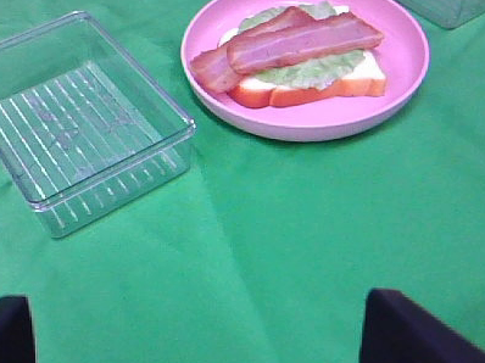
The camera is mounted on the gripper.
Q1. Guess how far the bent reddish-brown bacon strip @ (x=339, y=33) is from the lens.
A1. I'd say 52.6 cm.

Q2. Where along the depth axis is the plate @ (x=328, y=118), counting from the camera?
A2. Roughly 50.0 cm from the viewpoint.

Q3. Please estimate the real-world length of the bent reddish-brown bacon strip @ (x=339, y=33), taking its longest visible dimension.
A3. Looks like 13.4 cm.

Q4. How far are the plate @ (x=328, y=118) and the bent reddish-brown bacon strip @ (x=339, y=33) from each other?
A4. Roughly 8.3 cm.

